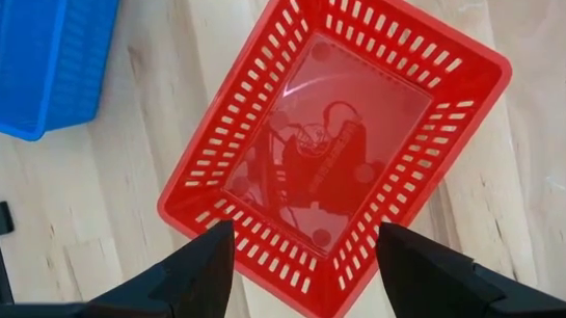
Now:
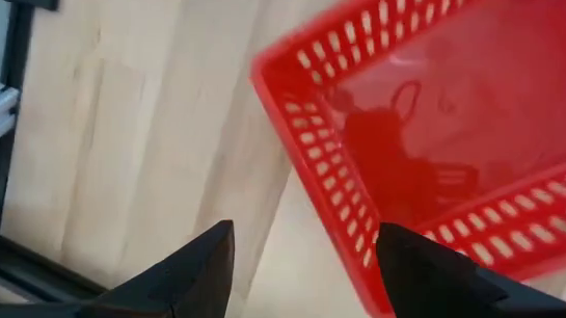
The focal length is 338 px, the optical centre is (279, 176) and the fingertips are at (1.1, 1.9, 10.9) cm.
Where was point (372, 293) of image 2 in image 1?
[313, 311]
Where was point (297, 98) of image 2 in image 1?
[204, 205]
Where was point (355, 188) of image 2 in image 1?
[281, 239]
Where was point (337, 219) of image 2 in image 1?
[267, 274]
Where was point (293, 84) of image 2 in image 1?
[196, 199]
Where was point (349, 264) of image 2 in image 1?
[289, 300]
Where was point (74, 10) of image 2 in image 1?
[26, 223]
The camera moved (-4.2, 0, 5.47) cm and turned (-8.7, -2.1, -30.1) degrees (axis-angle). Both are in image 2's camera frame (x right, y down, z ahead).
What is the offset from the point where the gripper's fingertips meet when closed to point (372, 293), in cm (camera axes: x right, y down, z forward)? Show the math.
In image 1: (313, 311)
Lens distortion: small
With the camera's turn undone = (313, 311) rotated by (8.7, 2.1, 30.1) degrees = (267, 259)
Shift in x = 267 − 372 = -105 px
Pixels from centre = 267 − 279 = -12 px
Depth = (focal length × move right − pixels from centre × move ahead) / shift = (338 × (-4.2) − (-12) × 5.47) / (-105) = (-1419.6 − (-65.64)) / (-105) = -1353.96 / (-105) = 12.9 cm
Right of the camera = (x − centre x) × depth / focal length = (372 − 279) × 12.9 / 338 = 3.5 cm
Down from the camera = (y − centre y) × depth / focal length = (293 − 176) × 12.9 / 338 = 4.5 cm
Offset = (right, down, depth) − fingertips = (3.5, 4.5, 12.9) − (1.1, 1.9, 10.9) = (2.4, 2.6, 2.0) cm
Is that point where the fingertips would close? no
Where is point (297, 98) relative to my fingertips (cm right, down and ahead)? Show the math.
In image 1: (204, 205)
Lens distortion: small
With the camera's turn undone = (204, 205) rotated by (8.7, 2.1, 30.1) degrees = (225, 118)
Shift in x = 225 − 297 = -72 px
Pixels from centre = 225 − 279 = -54 px
Depth = (focal length × move right − pixels from centre × move ahead) / shift = (338 × (-4.2) − (-54) × 5.47) / (-72) = (-1419.6 − (-295.38)) / (-72) = -1124.22 / (-72) = 15.6 cm
Right of the camera = (x − centre x) × depth / focal length = (297 − 279) × 15.6 / 338 = 0.8 cm
Down from the camera = (y − centre y) × depth / focal length = (98 − 176) × 15.6 / 338 = -3.6 cm
Offset = (right, down, depth) − fingertips = (0.8, -3.6, 15.6) − (1.1, 1.9, 10.9) = (-0.3, -5.5, 4.7) cm
Is that point where the fingertips would close? no
